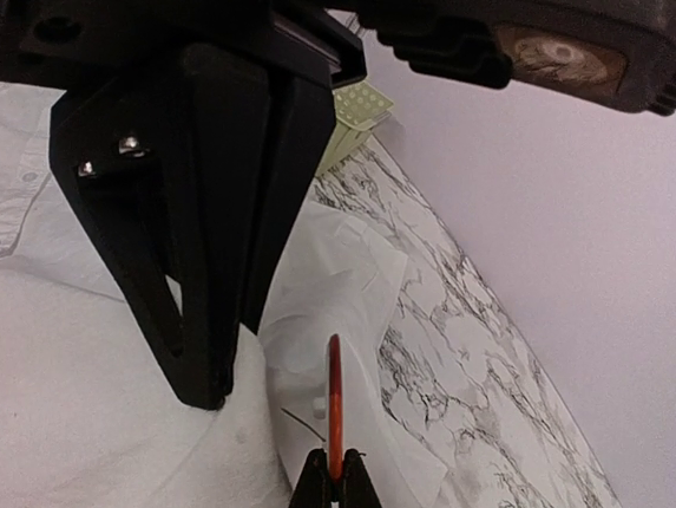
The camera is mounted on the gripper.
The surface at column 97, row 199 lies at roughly 3.5 in from the camera.
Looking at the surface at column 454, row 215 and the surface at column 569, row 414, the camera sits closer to the surface at column 569, row 414.
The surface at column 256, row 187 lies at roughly 3.3 in from the camera.
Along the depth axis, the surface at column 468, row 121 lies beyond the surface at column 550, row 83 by 19.1 in.
